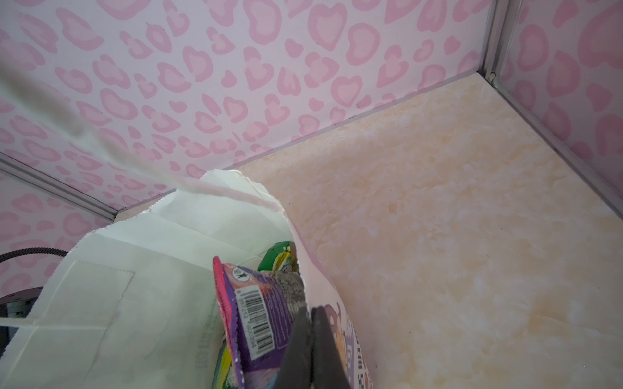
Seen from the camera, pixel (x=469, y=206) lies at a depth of 32.9 centimetres.
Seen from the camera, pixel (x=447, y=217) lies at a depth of 33.4 centimetres.
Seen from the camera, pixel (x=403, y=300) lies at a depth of 30.1 centimetres.
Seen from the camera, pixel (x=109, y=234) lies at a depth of 18.6 centimetres.
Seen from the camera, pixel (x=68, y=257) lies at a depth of 17.0 centimetres.
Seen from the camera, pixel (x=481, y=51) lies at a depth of 45.8 centimetres.
